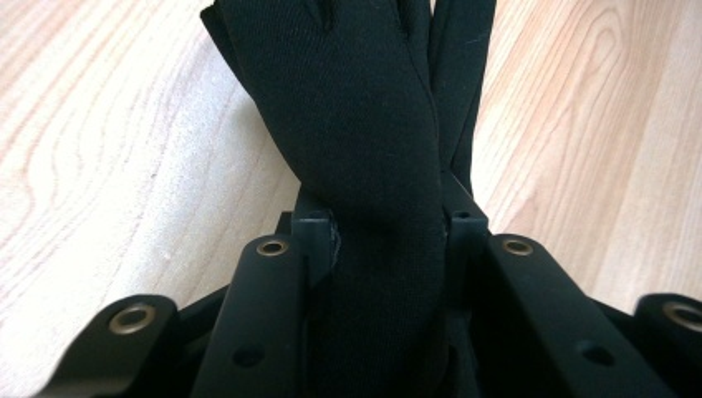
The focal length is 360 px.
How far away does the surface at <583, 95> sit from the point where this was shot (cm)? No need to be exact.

17

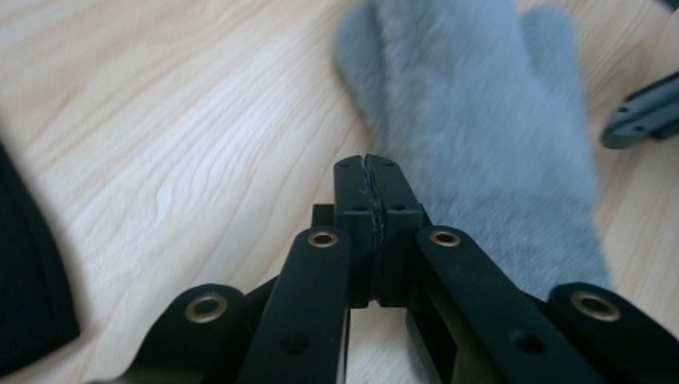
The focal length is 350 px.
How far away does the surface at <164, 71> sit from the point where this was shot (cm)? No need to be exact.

19

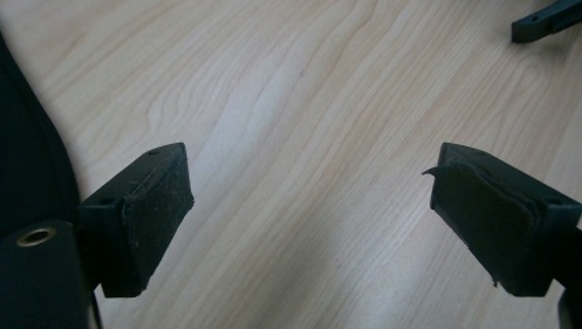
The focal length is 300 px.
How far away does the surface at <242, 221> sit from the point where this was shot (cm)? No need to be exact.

15

